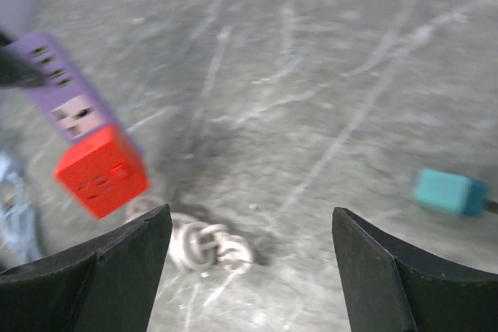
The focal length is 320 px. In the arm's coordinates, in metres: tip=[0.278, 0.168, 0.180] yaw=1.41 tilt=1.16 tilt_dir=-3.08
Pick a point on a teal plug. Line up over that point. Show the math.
Teal plug: pixel (449, 193)
Spot straight below the gripper: (341, 232)
Offset right in the image ≈ 0.090 m
Offset up in the image ≈ 0.023 m
Image right, in the arm's axes = (cos(yaw), sin(yaw)) = (cos(1.41), sin(1.41)) = (0.160, 0.987)
Image up, in the arm's axes = (-sin(yaw), cos(yaw)) = (-0.987, 0.160)
Move = offset right * image right + offset up * image up = 0.090 * (0.160, 0.987) + 0.023 * (-0.987, 0.160) = (-0.008, 0.093) m
New position = tip + move = (0.278, 0.168) + (-0.008, 0.093) = (0.270, 0.261) m
Length of the move = sqrt((-0.008)^2 + 0.093^2) = 0.093 m
Lined up before the move (within 0.02 m)? 0.093 >= 0.02, so no
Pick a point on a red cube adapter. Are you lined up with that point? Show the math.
Red cube adapter: pixel (100, 173)
Spot straight below the gripper: (341, 232)
Offset right in the image ≈ -0.181 m
Offset up in the image ≈ 0.050 m
Image right, in the arm's axes = (cos(yaw), sin(yaw)) = (cos(1.41), sin(1.41)) = (0.160, 0.987)
Image up, in the arm's axes = (-sin(yaw), cos(yaw)) = (-0.987, 0.160)
Move = offset right * image right + offset up * image up = -0.181 * (0.160, 0.987) + 0.050 * (-0.987, 0.160) = (-0.078, -0.171) m
New position = tip + move = (0.278, 0.168) + (-0.078, -0.171) = (0.200, -0.003) m
Length of the move = sqrt((-0.078)^2 + (-0.171)^2) = 0.188 m
Lined up (within 0.02 m)? 0.188 >= 0.02, so no
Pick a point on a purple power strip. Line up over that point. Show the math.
Purple power strip: pixel (70, 102)
Spot straight below the gripper: (341, 232)
Offset right in the image ≈ -0.221 m
Offset up in the image ≈ 0.121 m
Image right, in the arm's axes = (cos(yaw), sin(yaw)) = (cos(1.41), sin(1.41)) = (0.160, 0.987)
Image up, in the arm's axes = (-sin(yaw), cos(yaw)) = (-0.987, 0.160)
Move = offset right * image right + offset up * image up = -0.221 * (0.160, 0.987) + 0.121 * (-0.987, 0.160) = (-0.155, -0.199) m
New position = tip + move = (0.278, 0.168) + (-0.155, -0.199) = (0.123, -0.031) m
Length of the move = sqrt((-0.155)^2 + (-0.199)^2) = 0.252 m
Lined up before the move (within 0.02 m)? 0.252 >= 0.02, so no
